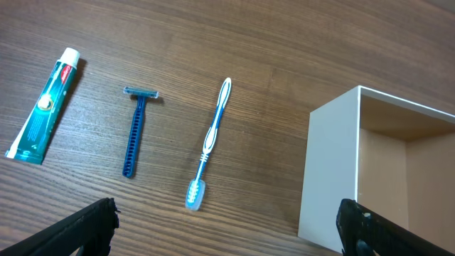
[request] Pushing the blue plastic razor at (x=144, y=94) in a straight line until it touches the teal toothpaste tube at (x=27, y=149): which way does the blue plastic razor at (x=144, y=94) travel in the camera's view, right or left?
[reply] left
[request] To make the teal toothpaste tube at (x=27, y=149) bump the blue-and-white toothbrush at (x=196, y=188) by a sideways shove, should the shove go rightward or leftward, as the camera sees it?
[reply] rightward
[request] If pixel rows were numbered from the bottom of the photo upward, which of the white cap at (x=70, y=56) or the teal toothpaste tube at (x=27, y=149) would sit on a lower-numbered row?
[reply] the teal toothpaste tube
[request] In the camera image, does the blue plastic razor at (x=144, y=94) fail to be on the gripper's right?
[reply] yes
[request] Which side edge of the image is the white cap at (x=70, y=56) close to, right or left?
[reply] left
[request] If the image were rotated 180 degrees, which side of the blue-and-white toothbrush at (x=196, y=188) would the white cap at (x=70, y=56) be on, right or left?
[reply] right
